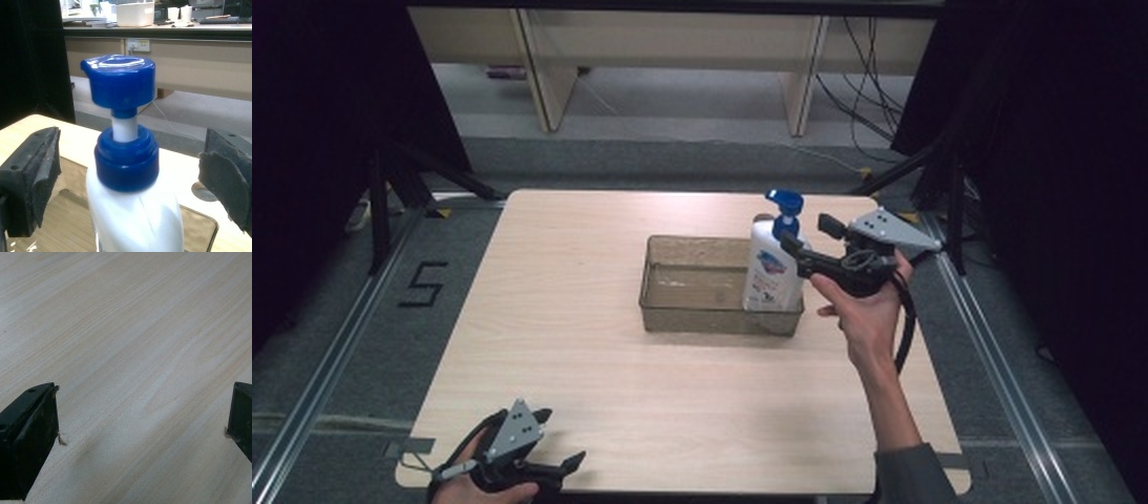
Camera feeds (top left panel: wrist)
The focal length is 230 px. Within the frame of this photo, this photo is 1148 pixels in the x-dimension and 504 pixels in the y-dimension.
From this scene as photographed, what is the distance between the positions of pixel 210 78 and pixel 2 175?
1.496m

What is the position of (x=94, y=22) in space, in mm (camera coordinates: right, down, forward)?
(-233, -772, 1684)

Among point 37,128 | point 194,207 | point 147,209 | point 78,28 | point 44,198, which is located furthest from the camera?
point 78,28

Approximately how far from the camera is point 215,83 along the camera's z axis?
1423mm

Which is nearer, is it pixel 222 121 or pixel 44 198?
pixel 44 198

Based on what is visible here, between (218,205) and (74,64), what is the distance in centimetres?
179.0

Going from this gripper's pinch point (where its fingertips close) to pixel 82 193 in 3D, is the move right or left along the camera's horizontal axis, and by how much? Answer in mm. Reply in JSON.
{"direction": "left", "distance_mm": 76}

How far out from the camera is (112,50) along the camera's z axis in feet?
5.510

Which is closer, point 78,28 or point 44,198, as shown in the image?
point 44,198

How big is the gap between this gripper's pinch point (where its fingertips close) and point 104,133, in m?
0.017

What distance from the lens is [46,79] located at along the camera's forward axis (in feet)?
4.840

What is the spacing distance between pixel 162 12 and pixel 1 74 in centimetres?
122.0

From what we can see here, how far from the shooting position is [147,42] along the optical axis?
1.503 metres

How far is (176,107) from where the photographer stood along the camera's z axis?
2.049 m

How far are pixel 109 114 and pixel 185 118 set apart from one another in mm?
637

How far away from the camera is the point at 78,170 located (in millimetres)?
363

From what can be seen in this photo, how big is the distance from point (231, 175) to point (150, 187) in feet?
0.156

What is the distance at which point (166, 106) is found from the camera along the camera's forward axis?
82.12 inches

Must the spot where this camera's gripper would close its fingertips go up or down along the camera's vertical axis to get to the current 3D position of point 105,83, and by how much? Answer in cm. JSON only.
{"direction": "up", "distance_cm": 2.5}

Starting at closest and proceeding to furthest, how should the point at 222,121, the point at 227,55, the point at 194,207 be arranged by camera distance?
the point at 194,207 → the point at 227,55 → the point at 222,121

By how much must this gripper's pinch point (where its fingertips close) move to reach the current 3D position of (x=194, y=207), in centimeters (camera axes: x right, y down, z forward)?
(10.8, 12.3, 25.8)

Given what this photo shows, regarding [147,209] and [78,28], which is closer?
[147,209]

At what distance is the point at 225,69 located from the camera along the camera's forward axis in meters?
1.362

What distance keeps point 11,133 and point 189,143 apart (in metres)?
1.232

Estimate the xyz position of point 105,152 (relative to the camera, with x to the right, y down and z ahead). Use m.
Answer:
(-0.011, 0.014, 0.118)

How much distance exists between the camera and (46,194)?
0.080 metres

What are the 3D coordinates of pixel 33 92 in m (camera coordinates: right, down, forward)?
(-0.624, -0.222, 1.490)
